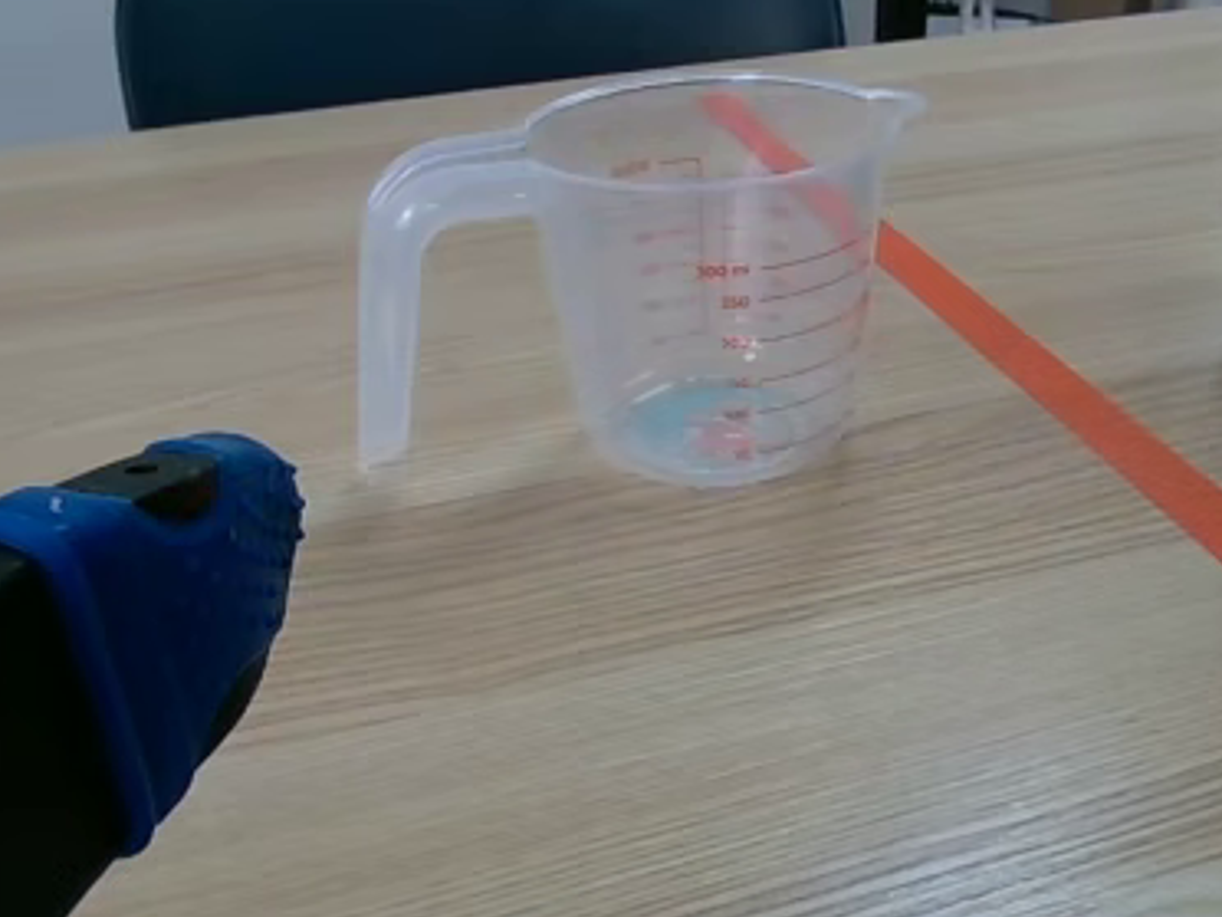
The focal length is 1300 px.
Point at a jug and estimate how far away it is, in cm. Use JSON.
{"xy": [701, 205], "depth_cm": 27.5}
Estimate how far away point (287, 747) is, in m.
0.26
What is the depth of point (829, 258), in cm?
29.7
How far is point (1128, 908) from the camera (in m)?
0.22
